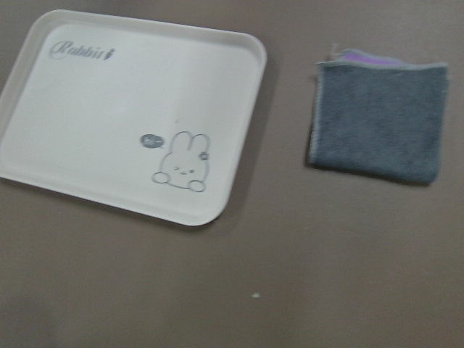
**Question:** How far is the tray at (109, 94) away from the cloth at (377, 123)?
[1] 16 centimeters [2] 9 centimeters [3] 30 centimeters [4] 5 centimeters
**Answer:** 3

**Question:** Before I do anything, I need to know how wide the cloth at (377, 123) is.
[1] 12 centimeters [2] 6 centimeters
**Answer:** 1

**Question:** What's the z-distance of the tray at (109, 94) from the camera?
[1] 40 centimeters [2] 24 centimeters
**Answer:** 1

